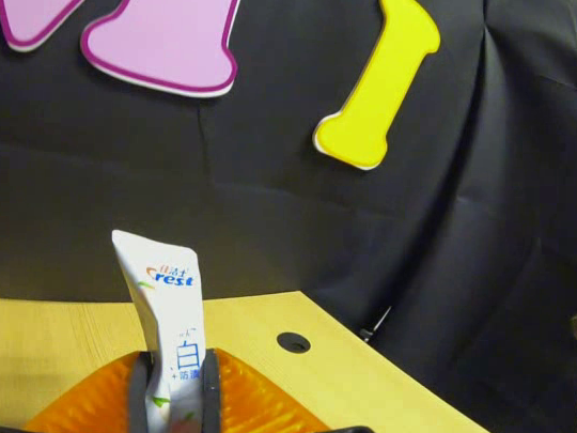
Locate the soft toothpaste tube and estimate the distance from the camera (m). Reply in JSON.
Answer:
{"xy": [169, 313], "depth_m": 0.122}

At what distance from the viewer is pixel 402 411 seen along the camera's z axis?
35.1cm

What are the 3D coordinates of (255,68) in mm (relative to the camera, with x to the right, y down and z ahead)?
(-24, -166, 314)

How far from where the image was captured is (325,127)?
0.41 meters

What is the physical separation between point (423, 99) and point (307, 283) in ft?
1.33

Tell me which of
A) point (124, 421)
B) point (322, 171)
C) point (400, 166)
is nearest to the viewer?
point (124, 421)

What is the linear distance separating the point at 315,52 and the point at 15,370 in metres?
0.49

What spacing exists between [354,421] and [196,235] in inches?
12.24

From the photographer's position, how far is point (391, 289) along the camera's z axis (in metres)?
0.78

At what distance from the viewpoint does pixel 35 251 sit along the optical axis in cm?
27.8

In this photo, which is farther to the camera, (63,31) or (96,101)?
(96,101)

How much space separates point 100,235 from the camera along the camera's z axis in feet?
1.03

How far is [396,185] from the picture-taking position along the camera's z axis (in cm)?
59.2

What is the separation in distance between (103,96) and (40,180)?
105mm

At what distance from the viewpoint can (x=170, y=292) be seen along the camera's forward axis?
0.13m

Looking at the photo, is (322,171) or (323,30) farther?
(322,171)

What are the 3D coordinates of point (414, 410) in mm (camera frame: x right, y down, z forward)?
(188, 275, 358)

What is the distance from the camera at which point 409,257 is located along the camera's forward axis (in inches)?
29.97
